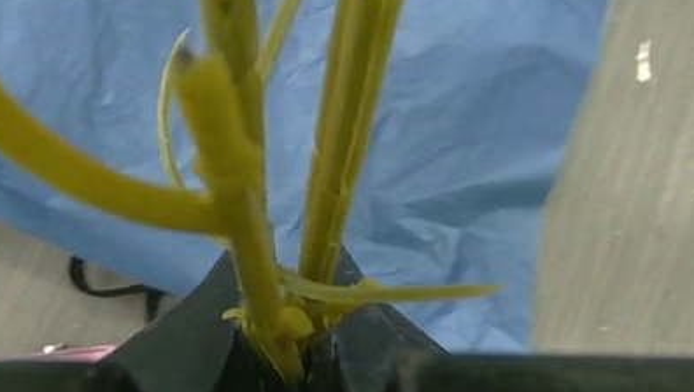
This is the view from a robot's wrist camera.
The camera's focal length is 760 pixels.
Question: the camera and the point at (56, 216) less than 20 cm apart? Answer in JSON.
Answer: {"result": false}

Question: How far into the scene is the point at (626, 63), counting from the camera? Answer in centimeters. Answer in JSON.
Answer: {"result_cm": 48.6}

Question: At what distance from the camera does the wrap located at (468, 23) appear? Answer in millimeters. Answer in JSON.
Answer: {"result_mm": 511}

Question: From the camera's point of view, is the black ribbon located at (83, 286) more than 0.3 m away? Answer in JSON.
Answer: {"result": true}

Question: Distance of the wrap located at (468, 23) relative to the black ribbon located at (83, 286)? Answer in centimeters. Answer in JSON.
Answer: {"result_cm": 31.8}

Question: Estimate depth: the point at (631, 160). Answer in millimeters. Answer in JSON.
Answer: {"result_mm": 469}

